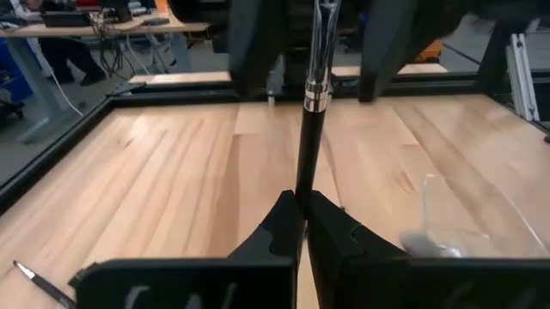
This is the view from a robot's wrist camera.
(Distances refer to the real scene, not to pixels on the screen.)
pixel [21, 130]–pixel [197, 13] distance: 2.941 meters
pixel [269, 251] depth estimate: 0.062 meters
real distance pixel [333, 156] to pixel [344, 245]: 0.332 meters
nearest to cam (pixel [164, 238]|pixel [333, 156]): Pixel [164, 238]
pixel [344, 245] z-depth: 0.064 meters
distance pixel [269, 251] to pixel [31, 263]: 0.320 meters
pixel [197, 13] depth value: 0.163 meters
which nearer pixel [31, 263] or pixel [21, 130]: Pixel [31, 263]
